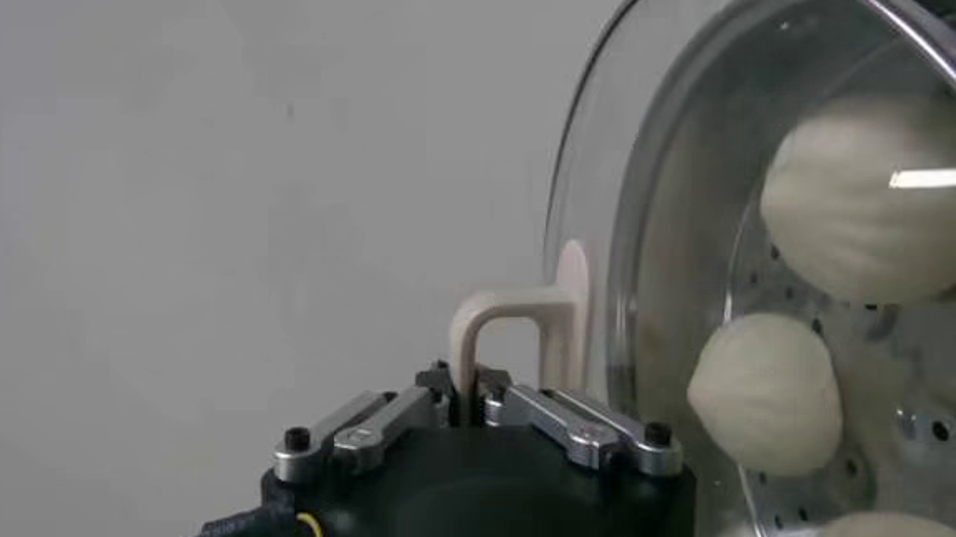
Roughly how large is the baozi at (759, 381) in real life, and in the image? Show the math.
Actual span ≈ 7.3 cm
Edge pixels: (744, 317), (783, 474)
Span in the image = √((783 - 744)² + (474 - 317)²) = 162 px
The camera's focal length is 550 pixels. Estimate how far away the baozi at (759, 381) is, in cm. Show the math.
Depth = focal length × actual span / span in the image = 550 × 7.3 / 162 = 24.8 cm
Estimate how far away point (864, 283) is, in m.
0.198
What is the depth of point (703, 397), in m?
0.264
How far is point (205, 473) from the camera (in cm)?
51.4
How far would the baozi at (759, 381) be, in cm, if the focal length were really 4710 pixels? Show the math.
Depth = focal length × actual span / span in the image = 4710 × 7.3 / 162 = 212.2 cm
